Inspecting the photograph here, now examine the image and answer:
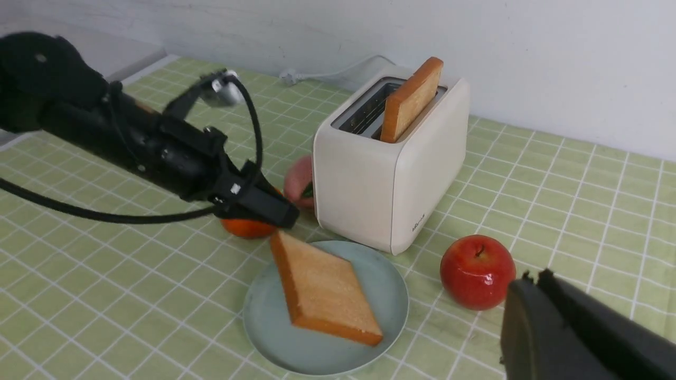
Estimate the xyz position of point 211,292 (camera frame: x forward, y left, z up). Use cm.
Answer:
(59.1, 16.8, -11.6)

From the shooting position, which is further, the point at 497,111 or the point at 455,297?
the point at 497,111

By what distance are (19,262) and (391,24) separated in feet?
2.224

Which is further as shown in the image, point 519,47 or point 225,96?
point 519,47

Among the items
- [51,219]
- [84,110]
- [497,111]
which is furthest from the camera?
[497,111]

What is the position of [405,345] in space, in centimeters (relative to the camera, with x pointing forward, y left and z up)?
(51.6, -6.1, -15.9)

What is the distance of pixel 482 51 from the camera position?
777 mm

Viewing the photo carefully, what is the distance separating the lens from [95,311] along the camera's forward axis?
1.907 ft

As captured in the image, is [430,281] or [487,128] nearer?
[430,281]

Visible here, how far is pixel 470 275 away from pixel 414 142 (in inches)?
6.05

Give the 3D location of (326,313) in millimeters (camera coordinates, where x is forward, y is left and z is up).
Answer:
(460, 21, -110)

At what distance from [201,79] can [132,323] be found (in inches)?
12.02

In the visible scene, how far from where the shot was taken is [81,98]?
371 millimetres

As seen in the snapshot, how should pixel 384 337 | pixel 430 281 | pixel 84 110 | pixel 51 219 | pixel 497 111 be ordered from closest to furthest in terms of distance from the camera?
pixel 84 110, pixel 384 337, pixel 430 281, pixel 51 219, pixel 497 111

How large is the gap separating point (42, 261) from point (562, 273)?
26.76 inches

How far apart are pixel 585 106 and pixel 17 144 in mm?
1012

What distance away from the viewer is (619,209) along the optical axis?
65.9 centimetres

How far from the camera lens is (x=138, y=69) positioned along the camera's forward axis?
1201 mm

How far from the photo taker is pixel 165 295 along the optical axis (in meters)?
0.593

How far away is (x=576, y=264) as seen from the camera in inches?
23.21

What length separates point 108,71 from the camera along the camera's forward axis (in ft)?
3.799

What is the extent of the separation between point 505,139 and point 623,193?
20.4cm

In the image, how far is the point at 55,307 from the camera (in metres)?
0.591
